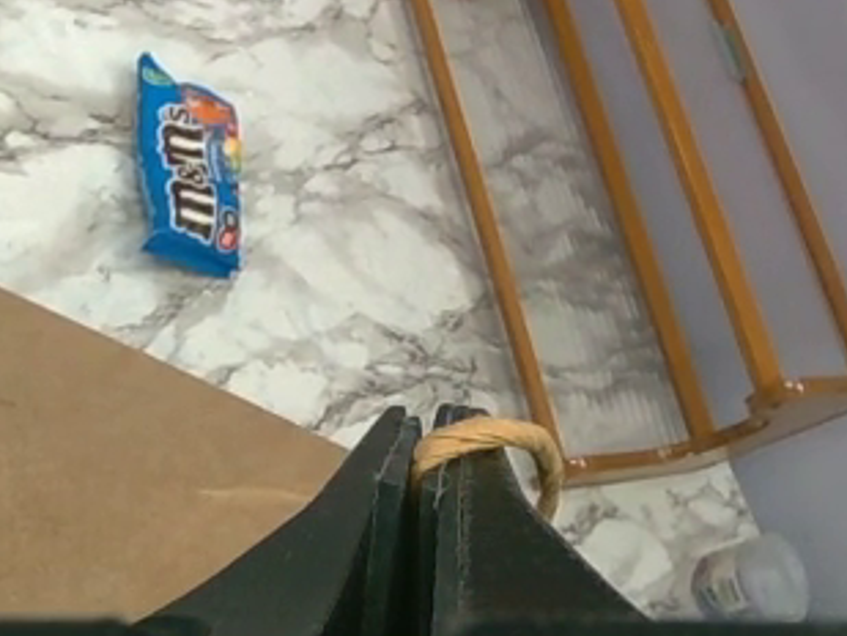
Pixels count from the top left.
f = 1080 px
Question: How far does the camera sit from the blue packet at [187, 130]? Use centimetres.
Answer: 57.8cm

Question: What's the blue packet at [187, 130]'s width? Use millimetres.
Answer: 54mm

